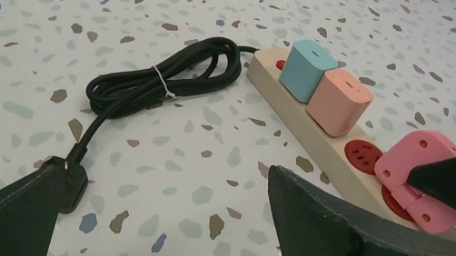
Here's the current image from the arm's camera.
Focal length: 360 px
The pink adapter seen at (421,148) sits 21 centimeters from the gripper's fingertips.
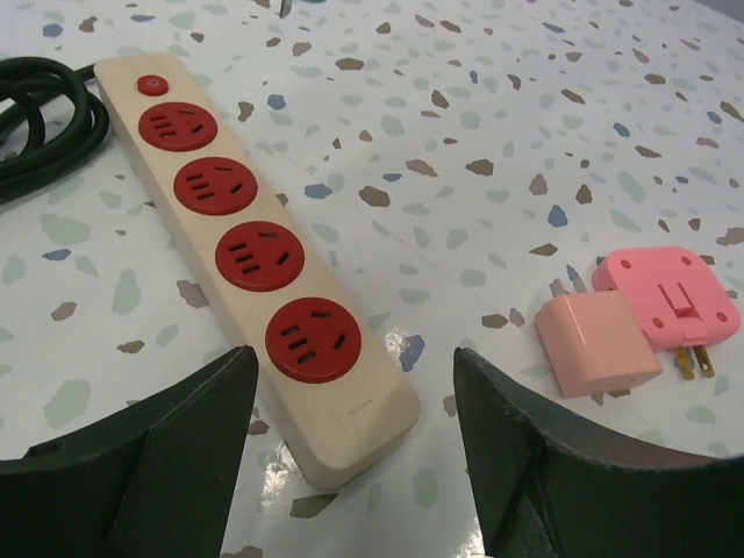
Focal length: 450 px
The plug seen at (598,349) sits 12 centimeters from the gripper's fingertips.
